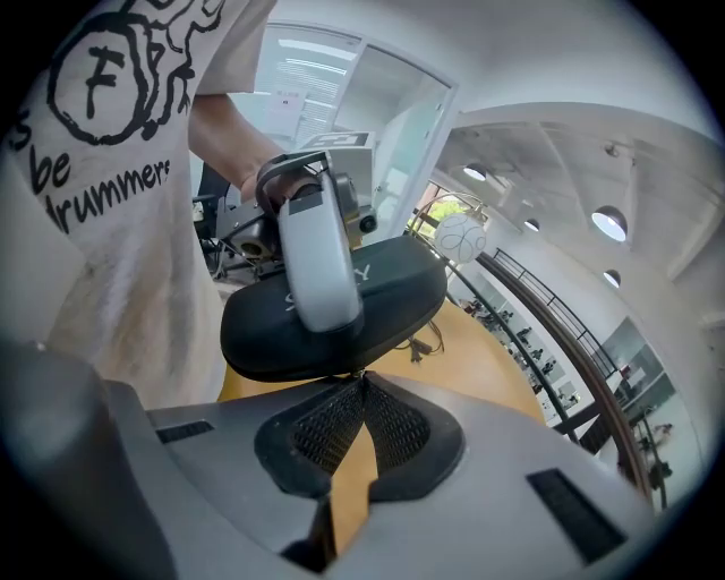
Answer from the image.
[request] Is the case at (385,300) in front of the surface at (337,137), as seen from the camera?
A) No B) Yes
[reply] B) Yes
[request] Taking the surface at (467,235) as the closer one, how much farther is the surface at (225,291)?
A) 845 millimeters B) 3025 millimeters C) 1599 millimeters
[reply] A) 845 millimeters
[request] depth of the surface at (327,219)
A) 75 millimeters B) 124 millimeters C) 205 millimeters
[reply] A) 75 millimeters
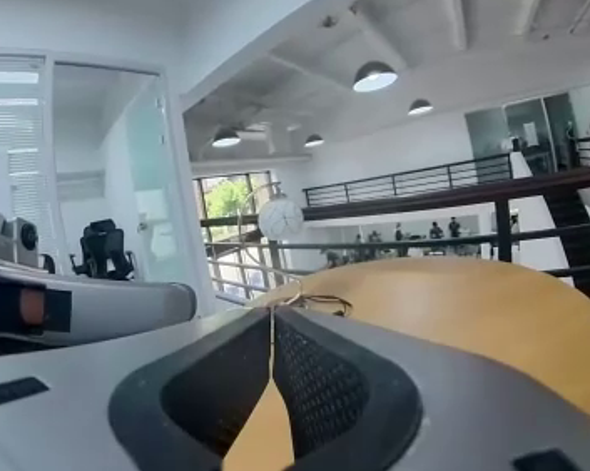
[request] Is the surface at (151,211) in front of the table at (488,319), as seen from the camera?
A) Yes B) No
[reply] B) No
[request] Taking the surface at (445,268) as the closer one, how much farther is the surface at (137,82)?
A) 562 millimeters B) 382 millimeters C) 827 millimeters D) 1218 millimeters
[reply] C) 827 millimeters
[request] depth of the surface at (92,79)
A) 3747 millimeters B) 866 millimeters C) 1411 millimeters D) 2300 millimeters
[reply] C) 1411 millimeters
